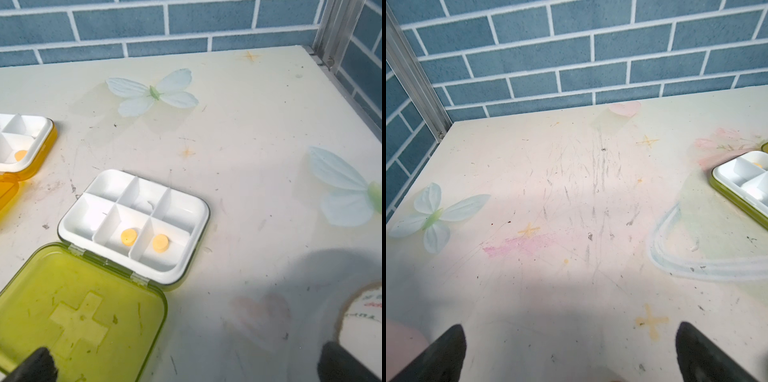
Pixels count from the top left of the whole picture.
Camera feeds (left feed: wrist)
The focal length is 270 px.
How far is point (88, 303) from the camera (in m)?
0.17
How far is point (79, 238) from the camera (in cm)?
18.5
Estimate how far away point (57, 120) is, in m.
0.29
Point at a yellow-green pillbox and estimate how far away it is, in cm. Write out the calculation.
Position in the image: (133, 223)
Opposite edges: (43, 246), (162, 326)
Apparent span = √((162 - 43)² + (326 - 246)²) = 143 px
True span ≈ 9.7 cm
Distance from the camera = focal length × true span / apparent span = 270 × 9.7 / 143 = 18.3 cm
